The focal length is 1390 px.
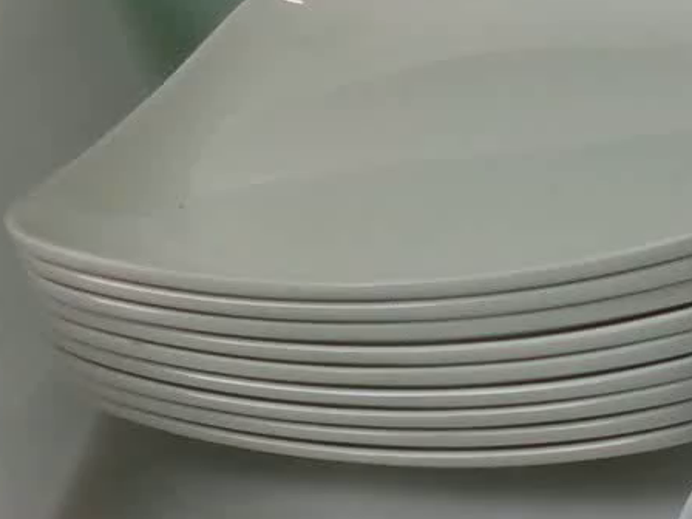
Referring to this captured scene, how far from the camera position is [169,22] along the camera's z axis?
610 mm

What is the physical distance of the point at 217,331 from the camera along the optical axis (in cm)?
38.2

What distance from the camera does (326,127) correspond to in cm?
47.5

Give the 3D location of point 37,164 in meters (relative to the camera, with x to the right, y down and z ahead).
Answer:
(-0.098, -0.030, 0.483)

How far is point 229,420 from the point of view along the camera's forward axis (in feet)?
1.311

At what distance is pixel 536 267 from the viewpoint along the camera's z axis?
33.6 centimetres

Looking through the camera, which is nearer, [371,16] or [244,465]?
[244,465]

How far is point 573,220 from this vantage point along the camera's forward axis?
15.25 inches

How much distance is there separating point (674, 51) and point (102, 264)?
20.6cm

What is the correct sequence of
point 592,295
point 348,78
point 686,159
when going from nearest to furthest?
1. point 592,295
2. point 686,159
3. point 348,78

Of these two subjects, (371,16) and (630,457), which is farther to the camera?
(371,16)

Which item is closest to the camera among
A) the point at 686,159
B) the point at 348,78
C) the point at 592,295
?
the point at 592,295

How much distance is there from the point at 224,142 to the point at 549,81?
0.109 meters

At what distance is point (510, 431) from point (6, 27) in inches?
9.10

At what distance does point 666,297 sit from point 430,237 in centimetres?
8.2

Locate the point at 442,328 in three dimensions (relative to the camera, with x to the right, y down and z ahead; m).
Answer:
(0.024, 0.017, 0.351)

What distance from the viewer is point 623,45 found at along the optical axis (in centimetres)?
48.4

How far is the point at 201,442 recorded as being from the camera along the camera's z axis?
45.2 centimetres

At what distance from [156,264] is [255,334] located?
0.118 feet

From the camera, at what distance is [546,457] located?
36.2cm

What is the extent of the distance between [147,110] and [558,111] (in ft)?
0.435

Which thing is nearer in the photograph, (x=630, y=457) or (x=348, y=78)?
(x=630, y=457)

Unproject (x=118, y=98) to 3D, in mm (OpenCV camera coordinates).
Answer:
(-85, -61, 561)
